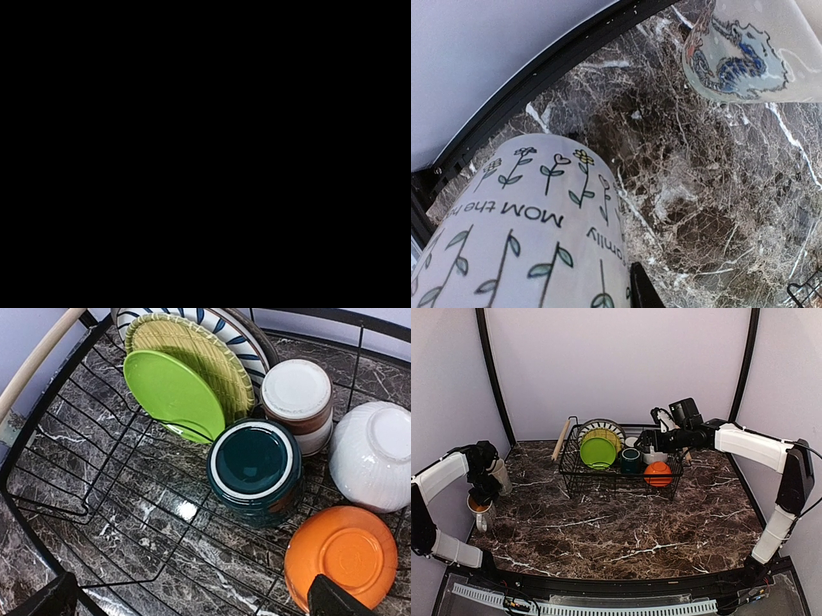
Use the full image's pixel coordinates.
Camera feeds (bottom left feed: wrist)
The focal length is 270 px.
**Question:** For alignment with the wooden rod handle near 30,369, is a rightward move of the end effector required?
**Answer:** no

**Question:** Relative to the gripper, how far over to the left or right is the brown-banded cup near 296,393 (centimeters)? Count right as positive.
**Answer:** 9.1

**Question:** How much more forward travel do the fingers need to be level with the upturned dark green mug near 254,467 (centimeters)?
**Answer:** 12.9

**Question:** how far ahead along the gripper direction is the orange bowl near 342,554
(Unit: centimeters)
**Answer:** 7.2

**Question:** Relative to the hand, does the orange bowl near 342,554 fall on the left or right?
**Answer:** right

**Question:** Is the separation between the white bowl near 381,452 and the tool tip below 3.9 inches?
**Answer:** no

